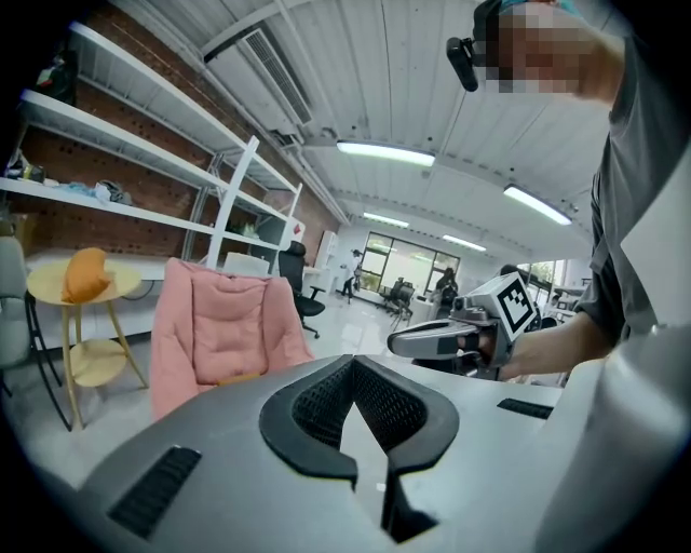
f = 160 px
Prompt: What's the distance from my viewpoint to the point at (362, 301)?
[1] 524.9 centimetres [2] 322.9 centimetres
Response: 1

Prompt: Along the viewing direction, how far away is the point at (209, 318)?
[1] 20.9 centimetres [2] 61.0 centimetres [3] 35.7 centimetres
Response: 2

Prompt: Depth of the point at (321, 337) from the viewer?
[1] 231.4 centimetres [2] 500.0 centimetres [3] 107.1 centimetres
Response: 1

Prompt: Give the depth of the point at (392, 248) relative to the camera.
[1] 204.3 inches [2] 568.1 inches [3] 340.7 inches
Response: 1

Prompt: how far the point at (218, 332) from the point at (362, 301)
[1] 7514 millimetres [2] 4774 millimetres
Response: 2

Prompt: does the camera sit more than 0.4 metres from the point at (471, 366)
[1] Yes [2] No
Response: 2

